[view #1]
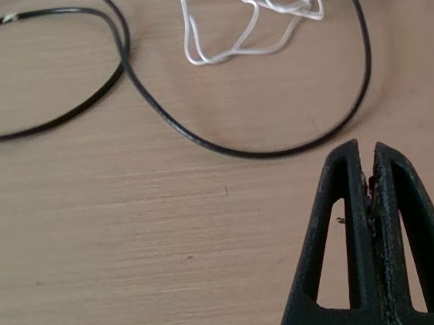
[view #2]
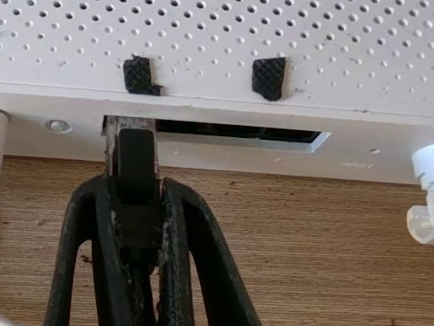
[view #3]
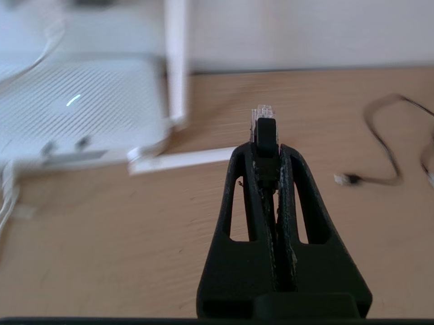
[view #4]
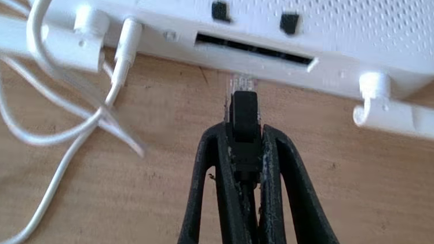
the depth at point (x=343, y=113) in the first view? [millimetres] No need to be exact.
About 396 mm from the camera.
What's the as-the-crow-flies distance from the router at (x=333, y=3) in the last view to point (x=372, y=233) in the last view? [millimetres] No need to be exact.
Close to 111 mm.
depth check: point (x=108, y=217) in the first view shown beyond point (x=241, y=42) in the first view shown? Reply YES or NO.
NO
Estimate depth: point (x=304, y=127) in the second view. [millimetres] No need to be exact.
It's roughly 149 mm from the lens.
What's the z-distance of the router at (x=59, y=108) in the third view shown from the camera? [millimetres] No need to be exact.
About 338 mm from the camera.
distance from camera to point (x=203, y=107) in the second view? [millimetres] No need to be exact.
Approximately 136 mm.
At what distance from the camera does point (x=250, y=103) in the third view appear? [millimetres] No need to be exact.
I'd say 420 mm.
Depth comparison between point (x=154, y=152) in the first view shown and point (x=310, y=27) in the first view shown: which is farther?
Point (x=310, y=27) in the first view shown, I'd say.
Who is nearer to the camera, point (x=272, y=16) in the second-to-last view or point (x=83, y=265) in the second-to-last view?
Point (x=83, y=265) in the second-to-last view, I think.
